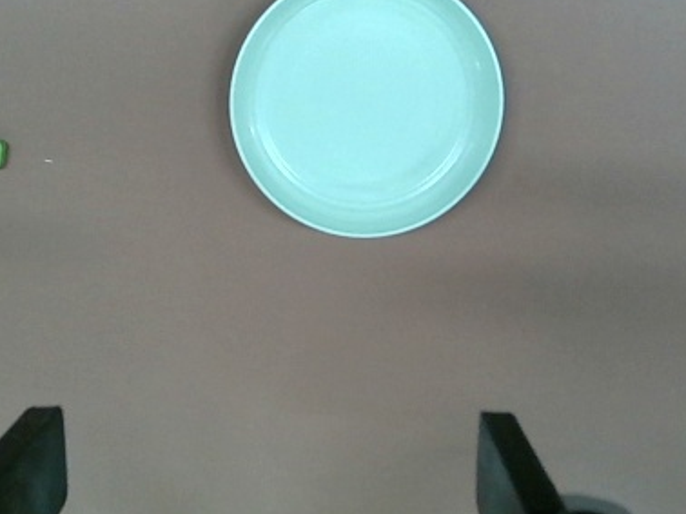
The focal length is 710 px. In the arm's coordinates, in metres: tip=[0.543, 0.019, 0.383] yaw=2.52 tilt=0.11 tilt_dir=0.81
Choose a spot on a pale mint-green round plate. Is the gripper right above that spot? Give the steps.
Pale mint-green round plate: pixel (365, 86)
Spot straight below the gripper: (311, 140)
Gap right in the picture ≈ 0.041 m
Gap up in the picture ≈ 0.041 m
Picture right, in the arm's axes = (cos(yaw), sin(yaw)) = (cos(2.52), sin(2.52)) = (-0.813, 0.582)
Picture up, in the arm's axes = (-sin(yaw), cos(yaw)) = (-0.582, -0.813)
Move = gap right × picture right + gap up × picture up = 0.041 × (-0.813, 0.582) + 0.041 × (-0.582, -0.813) = (-0.057, -0.009) m
Goal = tip + move = (0.543, 0.019) + (-0.057, -0.009) = (0.486, 0.010) m
Distance to move = √((-0.057)² + (-0.009)²) = 0.058 m
Lined up (within 0.02 m)? 0.058 ≥ 0.02, so no
